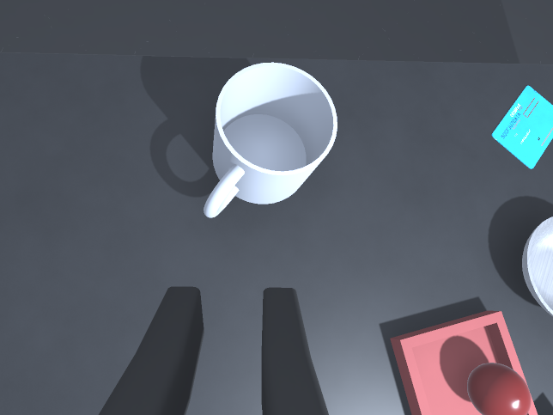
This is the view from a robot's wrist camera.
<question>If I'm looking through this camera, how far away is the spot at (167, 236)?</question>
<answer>About 0.307 m from the camera.</answer>
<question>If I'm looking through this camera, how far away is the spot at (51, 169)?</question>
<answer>About 0.302 m from the camera.</answer>
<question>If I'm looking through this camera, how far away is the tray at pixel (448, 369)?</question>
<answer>About 0.322 m from the camera.</answer>
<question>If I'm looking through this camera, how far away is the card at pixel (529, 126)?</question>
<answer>About 0.405 m from the camera.</answer>
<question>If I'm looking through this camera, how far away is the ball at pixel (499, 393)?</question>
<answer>About 0.285 m from the camera.</answer>
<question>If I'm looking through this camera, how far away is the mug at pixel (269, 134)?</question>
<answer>About 0.342 m from the camera.</answer>
